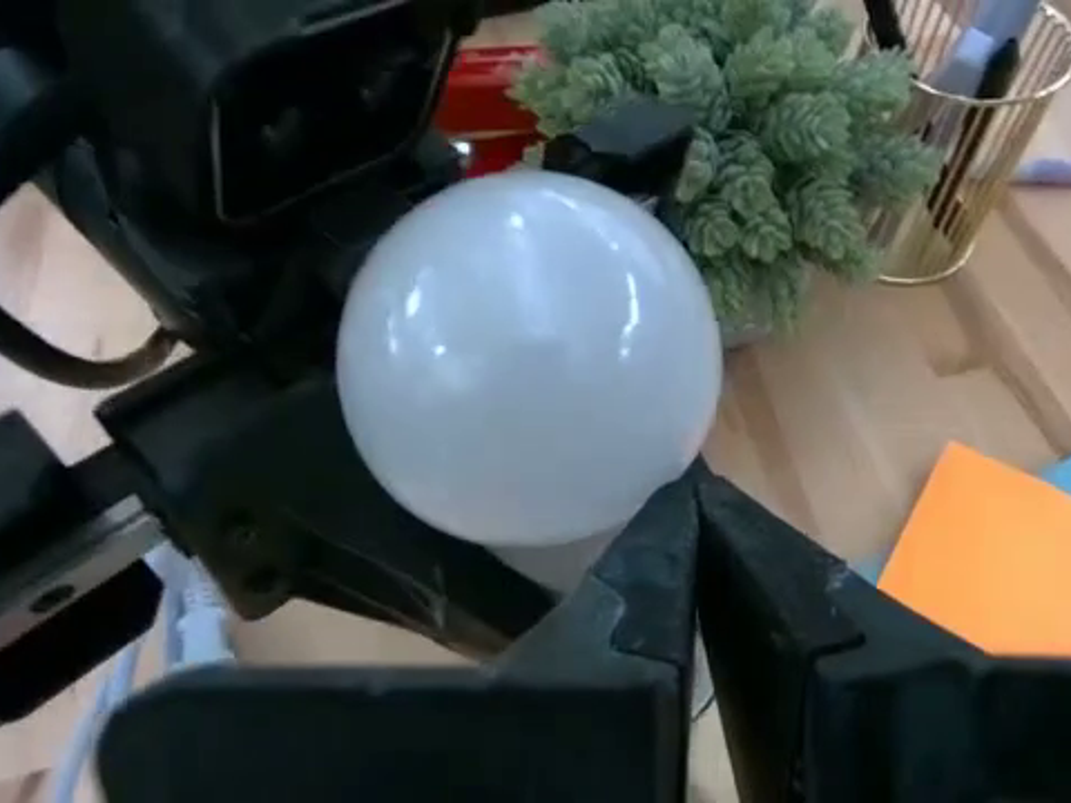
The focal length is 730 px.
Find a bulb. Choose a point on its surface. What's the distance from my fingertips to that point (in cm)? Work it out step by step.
Where the fingertips would meet: at (695, 526), depth ≈ 10.9 cm
Bulb: at (529, 337), depth ≈ 10.2 cm
Forward = object depth - fingertip depth = 10.2 - 10.9 = -0.7 cm
Right of the fingertips ≈ -2.4 cm
Down from the fingertips ≈ -2.8 cm
Distance = √(forward² + right² + down²) = √((-0.7)² + (-2.4)² + (-2.8)²) = 3.8 cm
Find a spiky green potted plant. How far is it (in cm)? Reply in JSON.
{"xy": [802, 159], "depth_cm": 22.7}
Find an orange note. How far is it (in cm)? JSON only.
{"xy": [1016, 565], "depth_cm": 25.5}
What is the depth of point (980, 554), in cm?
25.8
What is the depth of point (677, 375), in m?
0.11
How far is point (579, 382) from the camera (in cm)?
10.3
